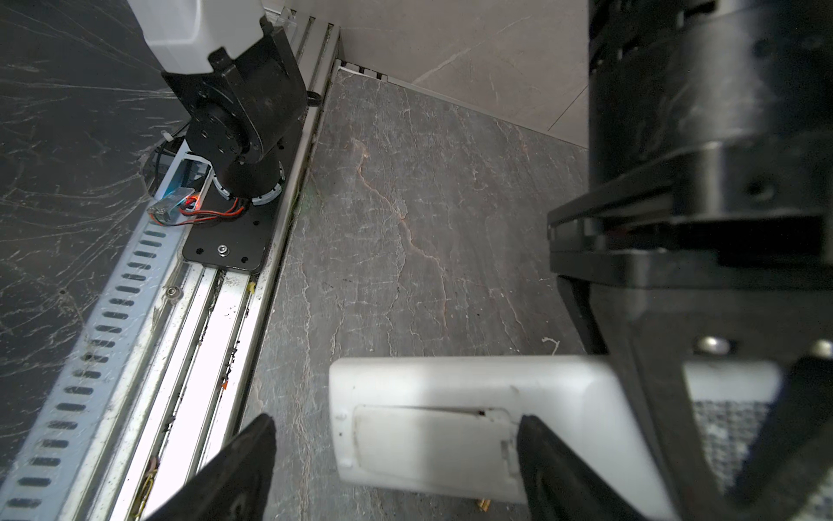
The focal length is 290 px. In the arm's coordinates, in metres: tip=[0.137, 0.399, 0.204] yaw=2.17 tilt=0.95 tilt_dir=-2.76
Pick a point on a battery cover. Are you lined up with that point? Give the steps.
Battery cover: pixel (428, 444)
Going straight down, the gripper lands at: (379, 425)
Gap right in the picture ≈ 0.018 m
Gap up in the picture ≈ -0.006 m
Picture right, in the arm's axes = (cos(yaw), sin(yaw)) = (cos(2.17), sin(2.17)) = (-0.564, 0.826)
Picture up, in the arm's axes = (-sin(yaw), cos(yaw)) = (-0.826, -0.564)
Move = gap right · picture right + gap up · picture up = 0.018 · (-0.564, 0.826) + (-0.006) · (-0.826, -0.564) = (-0.005, 0.018) m
New position = tip + move = (0.137, 0.399) + (-0.005, 0.018) = (0.132, 0.417) m
Length of the move = √((-0.005)² + 0.018²) = 0.019 m
Lined up (within 0.02 m)? 0.019 < 0.02, so yes
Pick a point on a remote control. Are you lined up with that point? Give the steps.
Remote control: pixel (450, 383)
Going straight down, the gripper lands at: (379, 425)
Gap right in the picture ≈ 0.023 m
Gap up in the picture ≈ 0.013 m
Picture right, in the arm's axes = (cos(yaw), sin(yaw)) = (cos(2.17), sin(2.17)) = (-0.564, 0.826)
Picture up, in the arm's axes = (-sin(yaw), cos(yaw)) = (-0.826, -0.564)
Move = gap right · picture right + gap up · picture up = 0.023 · (-0.564, 0.826) + 0.013 · (-0.826, -0.564) = (-0.024, 0.012) m
New position = tip + move = (0.137, 0.399) + (-0.024, 0.012) = (0.113, 0.411) m
Length of the move = √((-0.024)² + 0.012²) = 0.027 m
Lined up (within 0.02 m)? 0.027 ≥ 0.02, so no
